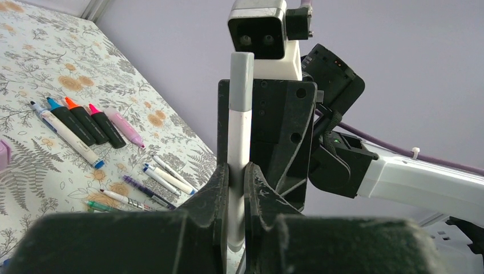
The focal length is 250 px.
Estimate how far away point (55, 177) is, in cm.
32.1
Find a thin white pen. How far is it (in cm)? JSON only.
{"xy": [164, 165], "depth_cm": 49.1}
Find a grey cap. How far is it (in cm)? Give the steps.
Position in the image: (241, 58)
Endpoints: (239, 111), (242, 52)
Apparent size = sqrt((242 - 239)^2 + (111 - 52)^2) = 59 px
True size: about 2.7 cm
Distance from the camera = focal length * true size / apparent size = 250 * 2.7 / 59 = 11.4 cm
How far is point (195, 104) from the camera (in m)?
0.700
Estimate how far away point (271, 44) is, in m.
0.178
